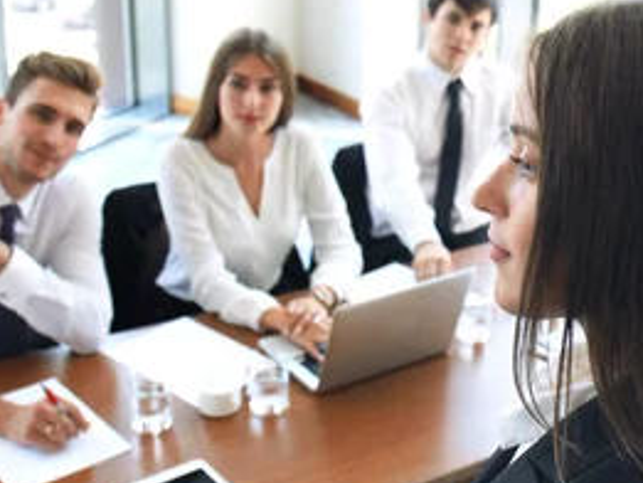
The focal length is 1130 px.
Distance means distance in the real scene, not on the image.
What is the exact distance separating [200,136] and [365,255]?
28.2 inches

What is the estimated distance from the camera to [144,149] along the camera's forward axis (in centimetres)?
603

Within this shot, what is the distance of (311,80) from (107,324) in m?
4.66

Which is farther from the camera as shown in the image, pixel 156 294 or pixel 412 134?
pixel 412 134

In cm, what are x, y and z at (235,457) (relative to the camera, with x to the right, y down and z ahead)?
(-15, 37, 197)

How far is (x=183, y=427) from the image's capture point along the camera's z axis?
205 cm

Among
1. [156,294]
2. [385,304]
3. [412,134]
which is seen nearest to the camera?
[385,304]

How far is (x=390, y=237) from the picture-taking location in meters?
3.51

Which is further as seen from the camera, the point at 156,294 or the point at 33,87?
the point at 156,294

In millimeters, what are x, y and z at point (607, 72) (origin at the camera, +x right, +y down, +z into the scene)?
(231, -136, 898)

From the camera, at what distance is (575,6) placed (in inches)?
38.2

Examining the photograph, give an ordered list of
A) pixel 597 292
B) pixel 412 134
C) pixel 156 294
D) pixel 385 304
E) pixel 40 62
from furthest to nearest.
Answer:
pixel 412 134
pixel 156 294
pixel 40 62
pixel 385 304
pixel 597 292

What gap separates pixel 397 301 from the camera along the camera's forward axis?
2124 millimetres

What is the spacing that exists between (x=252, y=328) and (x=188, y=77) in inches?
168

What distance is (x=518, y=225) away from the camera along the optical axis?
3.26 ft

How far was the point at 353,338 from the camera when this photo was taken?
6.95 ft

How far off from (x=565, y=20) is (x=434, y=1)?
272cm

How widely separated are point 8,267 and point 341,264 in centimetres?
100

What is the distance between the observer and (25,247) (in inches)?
99.8

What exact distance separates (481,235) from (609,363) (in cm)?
265

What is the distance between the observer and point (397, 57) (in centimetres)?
629

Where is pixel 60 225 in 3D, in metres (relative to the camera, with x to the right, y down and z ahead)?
(-0.58, -0.04, 2.55)

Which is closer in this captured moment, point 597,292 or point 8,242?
point 597,292
